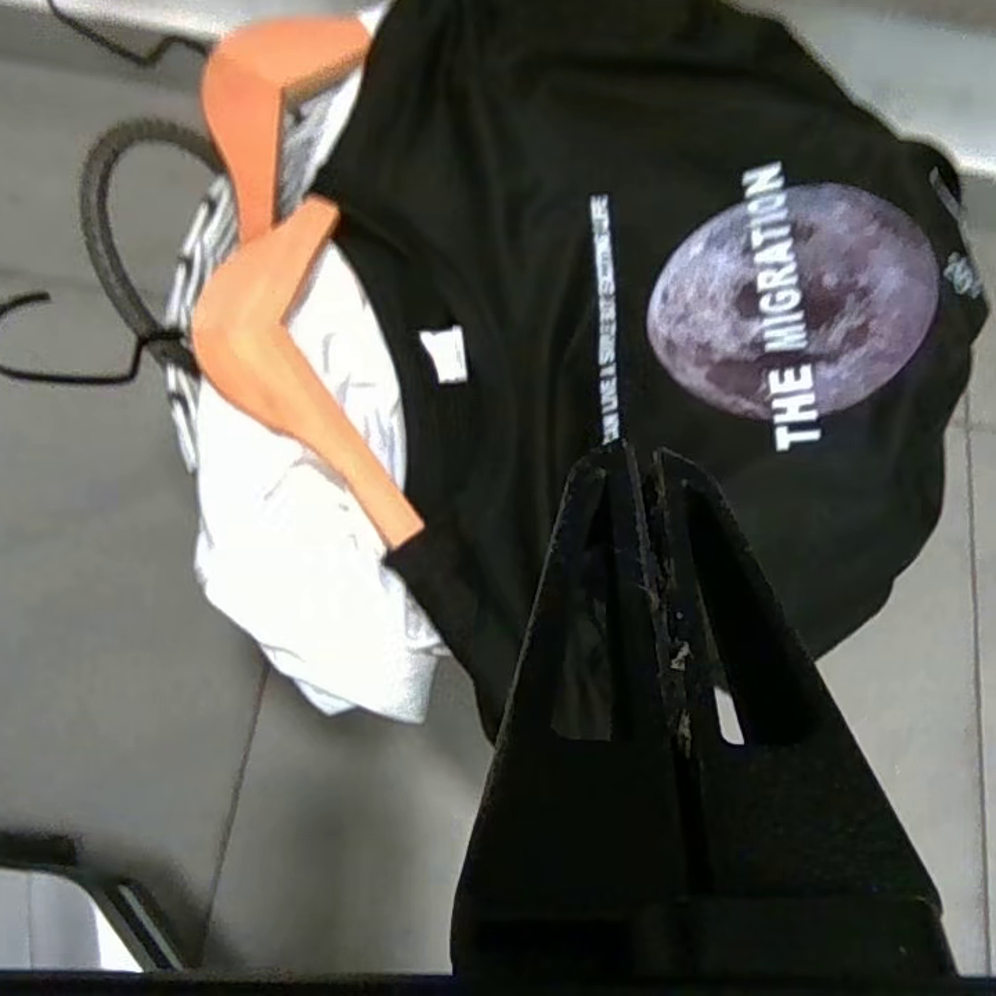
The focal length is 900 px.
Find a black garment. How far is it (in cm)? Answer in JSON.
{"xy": [625, 195], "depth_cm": 47.4}
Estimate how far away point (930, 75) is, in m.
0.808
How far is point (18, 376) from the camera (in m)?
0.800
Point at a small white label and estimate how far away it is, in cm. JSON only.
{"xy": [441, 343], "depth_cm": 45.1}
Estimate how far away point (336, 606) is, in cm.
41.0
